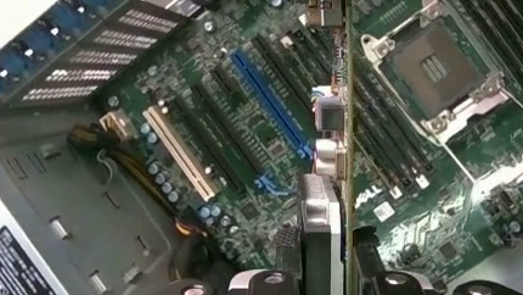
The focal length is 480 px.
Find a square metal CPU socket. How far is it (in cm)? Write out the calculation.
Position in the image: (426, 60)
Opposite edges: (405, 31), (457, 101)
Apparent span = √((457 - 405)² + (101 - 31)²) = 87 px
Physical span ≈ 6.6 cm
Depth = focal length · physical span / apparent span = 480 · 6.6 / 87 = 36.4 cm
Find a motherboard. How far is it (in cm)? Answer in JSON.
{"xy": [477, 143], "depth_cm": 36.5}
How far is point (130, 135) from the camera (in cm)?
38.0
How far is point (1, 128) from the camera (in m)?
0.283
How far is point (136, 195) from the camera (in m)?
0.367
